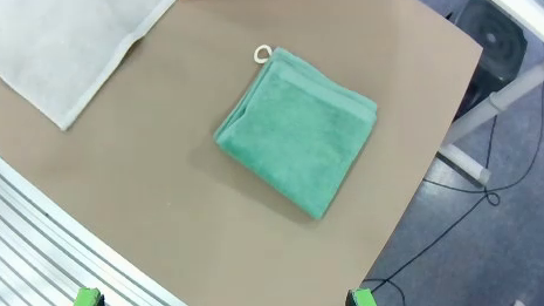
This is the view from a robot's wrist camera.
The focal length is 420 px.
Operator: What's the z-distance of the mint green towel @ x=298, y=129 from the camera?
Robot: 0.553 meters.
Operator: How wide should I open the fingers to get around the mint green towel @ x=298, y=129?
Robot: 0.173 meters.
